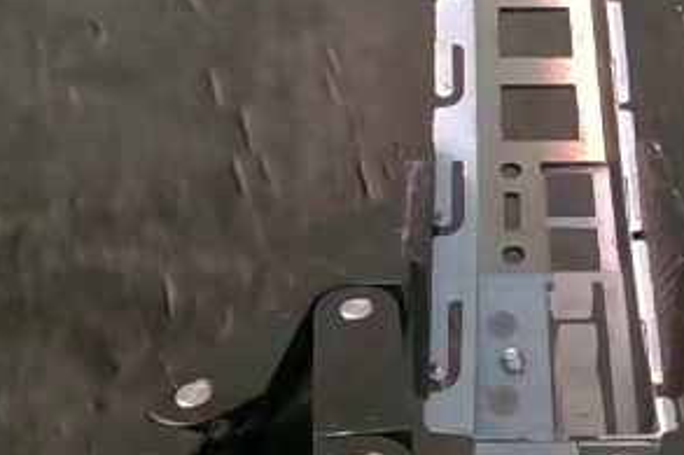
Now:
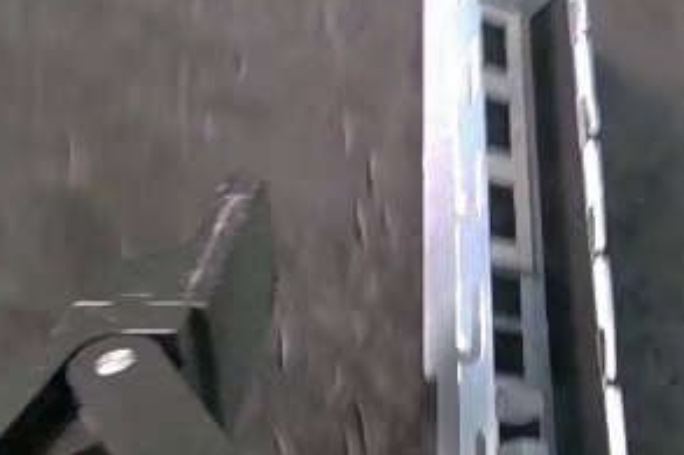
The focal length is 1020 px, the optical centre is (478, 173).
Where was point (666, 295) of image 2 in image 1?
hidden
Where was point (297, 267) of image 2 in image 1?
[177, 218]
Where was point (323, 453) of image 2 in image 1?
hidden
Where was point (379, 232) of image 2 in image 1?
[259, 178]
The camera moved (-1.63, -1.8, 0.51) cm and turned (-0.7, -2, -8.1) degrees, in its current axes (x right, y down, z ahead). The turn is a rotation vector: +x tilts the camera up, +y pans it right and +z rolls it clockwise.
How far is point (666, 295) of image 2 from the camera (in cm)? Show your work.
In image 1: hidden, so can't triangulate
Depth by eye ≈ 22.7 cm
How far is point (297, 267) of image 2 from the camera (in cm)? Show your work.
In image 1: (177, 218)
Lens distortion: small
Without the rotation = (177, 218) rotated by (0.7, 2, 8.1) degrees = (213, 165)
Parallax in y = 165 - 267 = -102 px
Pixels from centre = 165 - 173 = -8 px
Depth = (focal length × move down - pixels from centre × move ahead) / parallax = (1020 × (-1.8) - (-8) × 0.51) / (-102) = (-1836 - (-4.08)) / (-102) = -1831.92 / (-102) = 18.0 cm
